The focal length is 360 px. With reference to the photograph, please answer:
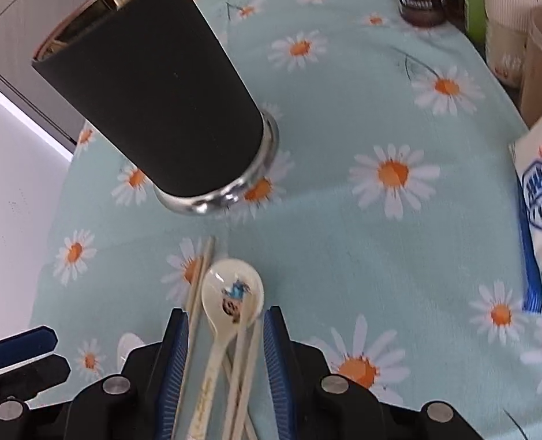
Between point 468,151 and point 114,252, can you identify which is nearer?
point 468,151

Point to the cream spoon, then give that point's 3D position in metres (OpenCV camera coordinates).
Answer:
(233,296), at (-0.024, 0.049, 0.225)

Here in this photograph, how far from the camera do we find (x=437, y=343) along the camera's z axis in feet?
0.56

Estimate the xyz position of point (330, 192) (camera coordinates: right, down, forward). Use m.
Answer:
(0.041, -0.019, 0.243)

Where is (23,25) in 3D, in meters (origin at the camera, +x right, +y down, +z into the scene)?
(-0.930, -0.785, 0.977)

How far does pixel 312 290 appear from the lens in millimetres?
214

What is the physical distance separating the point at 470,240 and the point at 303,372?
0.513ft

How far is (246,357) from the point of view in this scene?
204 millimetres

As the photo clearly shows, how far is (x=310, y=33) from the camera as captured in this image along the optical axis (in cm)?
34.6

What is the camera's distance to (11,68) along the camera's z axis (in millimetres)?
1123

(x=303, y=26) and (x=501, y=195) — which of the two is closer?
(x=501, y=195)

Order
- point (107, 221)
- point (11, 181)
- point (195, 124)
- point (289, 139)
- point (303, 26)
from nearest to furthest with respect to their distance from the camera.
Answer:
point (195, 124)
point (289, 139)
point (107, 221)
point (303, 26)
point (11, 181)

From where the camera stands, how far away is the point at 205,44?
197 millimetres

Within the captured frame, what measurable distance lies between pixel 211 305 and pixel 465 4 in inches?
13.28

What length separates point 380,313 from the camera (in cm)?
19.2

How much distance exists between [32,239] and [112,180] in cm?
139.1

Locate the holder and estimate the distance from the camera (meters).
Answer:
(152, 92), 0.186 meters

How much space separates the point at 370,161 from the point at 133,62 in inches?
6.61

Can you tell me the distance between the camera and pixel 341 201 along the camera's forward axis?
0.24 metres
